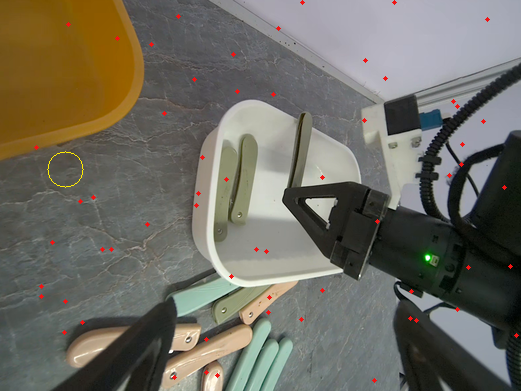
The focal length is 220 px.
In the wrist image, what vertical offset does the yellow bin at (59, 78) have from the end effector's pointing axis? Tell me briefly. Moving 8.1 centimetres up aligns it.
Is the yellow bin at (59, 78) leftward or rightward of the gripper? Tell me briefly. Pretty sure it's left.
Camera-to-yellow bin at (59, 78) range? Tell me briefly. 16.9 centimetres from the camera.
